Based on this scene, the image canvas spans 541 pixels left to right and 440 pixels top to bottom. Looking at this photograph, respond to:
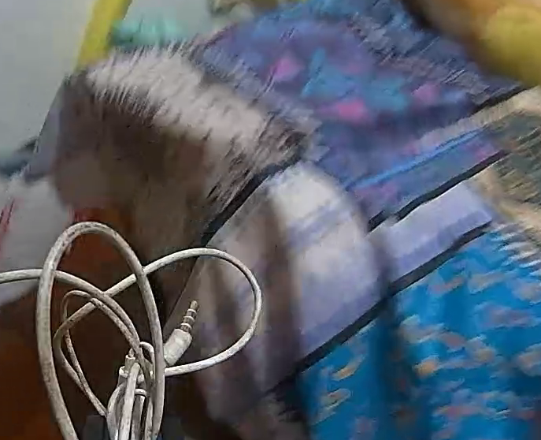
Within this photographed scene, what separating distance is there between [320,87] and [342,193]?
0.116 meters

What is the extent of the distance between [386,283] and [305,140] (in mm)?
113

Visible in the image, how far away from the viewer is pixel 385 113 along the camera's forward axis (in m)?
0.379

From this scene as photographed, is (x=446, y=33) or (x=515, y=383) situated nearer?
(x=515, y=383)

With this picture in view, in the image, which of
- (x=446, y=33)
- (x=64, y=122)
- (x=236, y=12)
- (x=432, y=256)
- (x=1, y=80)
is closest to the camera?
(x=432, y=256)

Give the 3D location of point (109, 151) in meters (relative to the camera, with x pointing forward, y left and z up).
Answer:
(0.466, 0.157, 0.071)

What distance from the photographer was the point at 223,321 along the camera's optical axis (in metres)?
0.349

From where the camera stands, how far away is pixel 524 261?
320 millimetres

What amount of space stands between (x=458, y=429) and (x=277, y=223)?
17.5 centimetres

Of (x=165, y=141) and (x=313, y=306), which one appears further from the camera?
(x=165, y=141)

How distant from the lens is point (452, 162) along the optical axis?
390 mm

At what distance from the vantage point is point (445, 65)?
0.485 metres

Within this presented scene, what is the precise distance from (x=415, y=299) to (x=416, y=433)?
0.083 metres

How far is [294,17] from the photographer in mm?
512

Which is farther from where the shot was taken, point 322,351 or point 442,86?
point 442,86

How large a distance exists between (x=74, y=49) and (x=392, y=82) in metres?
0.844

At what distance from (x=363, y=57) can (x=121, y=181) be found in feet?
0.920

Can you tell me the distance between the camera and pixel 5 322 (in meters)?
0.811

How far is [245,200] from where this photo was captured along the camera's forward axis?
1.077 feet

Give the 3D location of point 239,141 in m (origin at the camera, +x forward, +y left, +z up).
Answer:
(0.336, 0.020, 0.054)

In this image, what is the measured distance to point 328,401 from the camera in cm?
30.4

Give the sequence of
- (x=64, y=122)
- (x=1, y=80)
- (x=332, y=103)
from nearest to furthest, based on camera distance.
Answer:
(x=332, y=103), (x=64, y=122), (x=1, y=80)

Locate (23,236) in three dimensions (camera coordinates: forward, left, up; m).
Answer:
(0.807, 0.447, -0.020)
